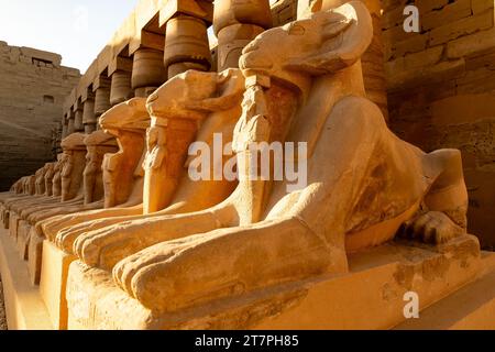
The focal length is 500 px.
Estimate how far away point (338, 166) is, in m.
3.612
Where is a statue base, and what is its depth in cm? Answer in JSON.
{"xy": [55, 283], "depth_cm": 407.1}
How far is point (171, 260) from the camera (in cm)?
295.7
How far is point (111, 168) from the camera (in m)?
6.007
